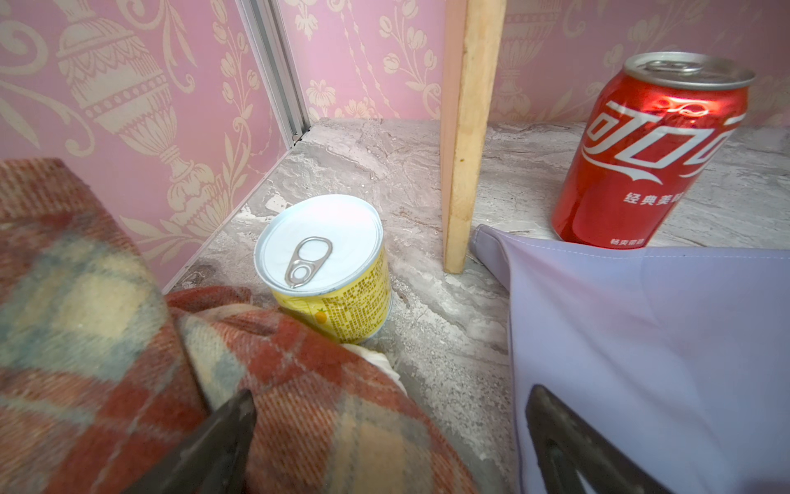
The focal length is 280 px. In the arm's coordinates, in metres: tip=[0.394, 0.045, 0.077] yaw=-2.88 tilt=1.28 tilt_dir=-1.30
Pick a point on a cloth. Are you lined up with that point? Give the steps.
Cloth: pixel (121, 362)
Spot straight below the gripper: (395, 424)
Error right in the picture ≈ -0.091 m
Error up in the picture ≈ 0.008 m
Picture right, in the arm's axes = (cos(yaw), sin(yaw)) = (cos(-2.88), sin(-2.88)) = (-0.966, -0.259)
Picture up, in the arm's axes = (-sin(yaw), cos(yaw)) = (0.259, -0.966)
Move = error right × picture right + error up × picture up = -0.091 × (-0.966, -0.259) + 0.008 × (0.259, -0.966) = (0.090, 0.016) m
Goal = tip + move = (0.394, 0.045) + (0.090, 0.016) = (0.484, 0.061) m
Length of the move = √(0.090² + 0.016²) = 0.091 m
Lined up (within 0.02 m)? 0.091 ≥ 0.02, so no
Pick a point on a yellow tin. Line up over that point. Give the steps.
Yellow tin: pixel (319, 248)
Spot straight below the gripper: (395, 424)
Error right in the picture ≈ -0.042 m
Error up in the picture ≈ 0.080 m
Picture right, in the arm's axes = (cos(yaw), sin(yaw)) = (cos(-2.88), sin(-2.88)) = (-0.966, -0.259)
Picture up, in the arm's axes = (-sin(yaw), cos(yaw)) = (0.259, -0.966)
Move = error right × picture right + error up × picture up = -0.042 × (-0.966, -0.259) + 0.080 × (0.259, -0.966) = (0.061, -0.066) m
Goal = tip + move = (0.394, 0.045) + (0.061, -0.066) = (0.455, -0.021) m
Length of the move = √(0.061² + (-0.066)²) = 0.090 m
Lined up before moving (within 0.02 m)? 0.090 ≥ 0.02, so no
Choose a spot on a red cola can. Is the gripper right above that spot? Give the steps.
Red cola can: pixel (670, 107)
Spot straight below the gripper: (395, 424)
Error right in the picture ≈ 0.142 m
Error up in the picture ≈ 0.110 m
Picture right, in the arm's axes = (cos(yaw), sin(yaw)) = (cos(-2.88), sin(-2.88)) = (-0.966, -0.259)
Picture up, in the arm's axes = (-sin(yaw), cos(yaw)) = (0.259, -0.966)
Move = error right × picture right + error up × picture up = 0.142 × (-0.966, -0.259) + 0.110 × (0.259, -0.966) = (-0.109, -0.143) m
Goal = tip + move = (0.394, 0.045) + (-0.109, -0.143) = (0.285, -0.098) m
Length of the move = √((-0.109)² + (-0.143)²) = 0.180 m
Lined up (within 0.02 m)? 0.180 ≥ 0.02, so no
